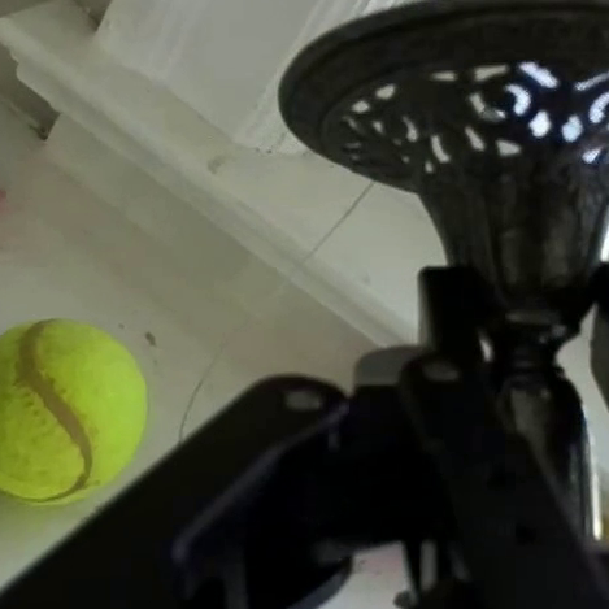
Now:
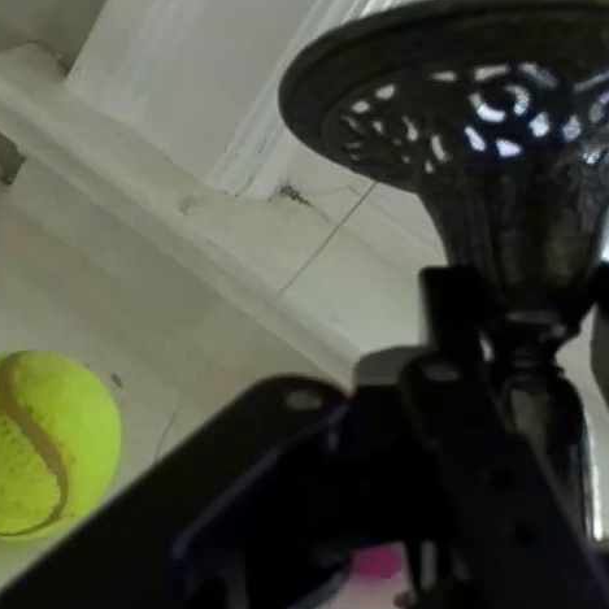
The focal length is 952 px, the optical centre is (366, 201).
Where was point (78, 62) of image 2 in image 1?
[107, 17]
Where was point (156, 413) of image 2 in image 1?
[187, 373]
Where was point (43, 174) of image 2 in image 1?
[75, 131]
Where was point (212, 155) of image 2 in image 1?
[242, 111]
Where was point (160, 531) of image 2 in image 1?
on the gripper
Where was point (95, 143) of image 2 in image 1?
[124, 101]
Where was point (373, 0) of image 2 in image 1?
out of view
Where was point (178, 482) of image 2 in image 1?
on the gripper
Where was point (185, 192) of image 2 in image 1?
[215, 150]
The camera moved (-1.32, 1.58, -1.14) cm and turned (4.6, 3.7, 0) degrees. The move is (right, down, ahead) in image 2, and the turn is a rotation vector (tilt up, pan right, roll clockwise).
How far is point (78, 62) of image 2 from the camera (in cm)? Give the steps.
In image 1: (107, 17)
Lens distortion: small
With the camera's turn undone = (107, 17) rotated by (-4.6, -3.7, 0) degrees = (43, 92)
Shift in x = 43 − 78 = -35 px
Pixels from centre = 43 − 366 = -323 px
Depth = (focal length × move right − pixels from centre × move ahead) / shift = (952 × (-1.32) − (-323) × (-1.14)) / (-35) = (-1256.64 − 368.22) / (-35) = -1624.86 / (-35) = 46.4 cm
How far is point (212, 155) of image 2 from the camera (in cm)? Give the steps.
In image 1: (242, 111)
Lens distortion: small
With the camera's turn undone = (242, 111) rotated by (-4.6, -3.7, 0) degrees = (180, 187)
Shift in x = 180 − 212 = -32 px
Pixels from centre = 180 − 366 = -186 px
Depth = (focal length × move right − pixels from centre × move ahead) / shift = (952 × (-1.32) − (-186) × (-1.14)) / (-32) = (-1256.64 − 212.04) / (-32) = -1468.68 / (-32) = 45.9 cm
